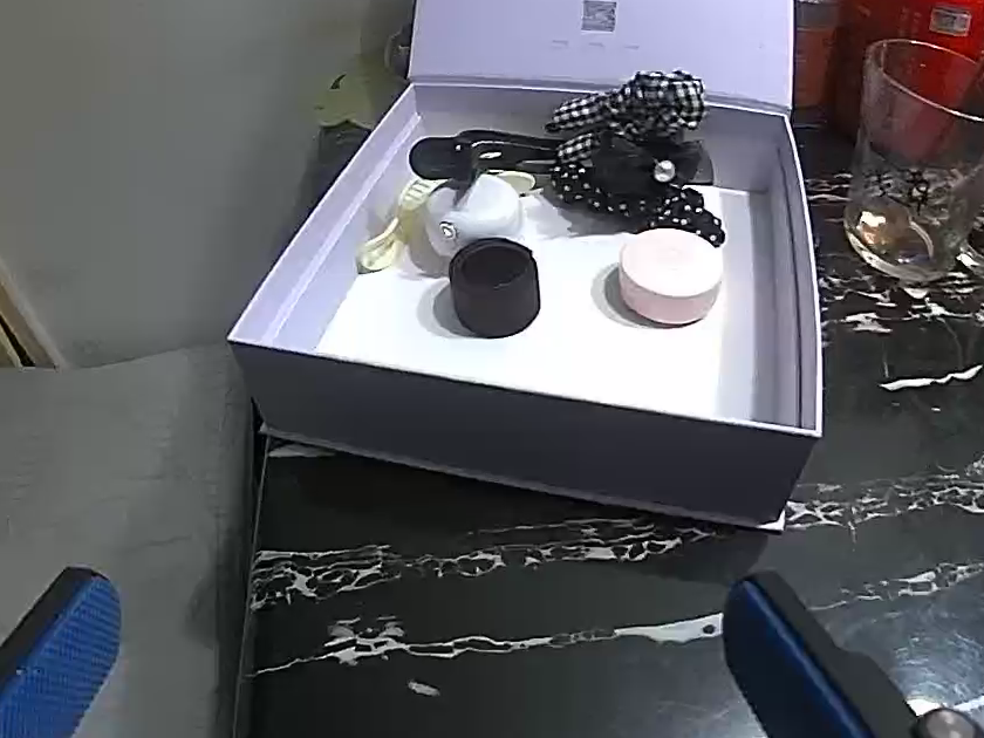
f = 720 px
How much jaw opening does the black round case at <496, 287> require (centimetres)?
4.3
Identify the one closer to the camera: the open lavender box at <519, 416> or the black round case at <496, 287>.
open lavender box
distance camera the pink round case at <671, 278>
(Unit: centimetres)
32.0
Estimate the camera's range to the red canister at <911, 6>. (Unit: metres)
0.326
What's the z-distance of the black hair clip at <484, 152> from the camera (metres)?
0.379
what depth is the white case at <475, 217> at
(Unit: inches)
13.7
